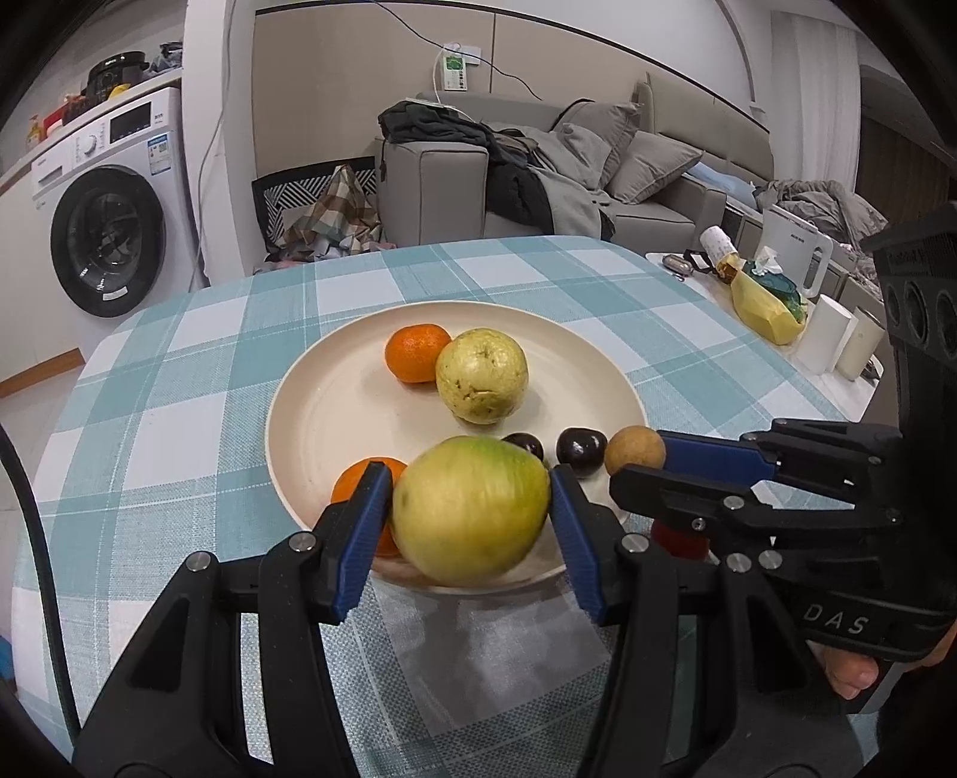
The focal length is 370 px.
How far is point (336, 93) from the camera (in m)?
1.092
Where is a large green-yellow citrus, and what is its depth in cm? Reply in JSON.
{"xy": [470, 509], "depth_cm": 9.4}
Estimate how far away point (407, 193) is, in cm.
93.2
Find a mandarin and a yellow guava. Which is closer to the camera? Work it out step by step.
Mandarin: at (415, 352), depth ≈ 20.0 cm
Yellow guava: at (481, 376), depth ≈ 17.0 cm
Depths: 17.0 < 20.0
Closer to the camera: yellow guava
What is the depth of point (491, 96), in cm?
127.1
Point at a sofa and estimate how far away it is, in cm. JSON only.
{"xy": [653, 224], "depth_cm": 113.8}
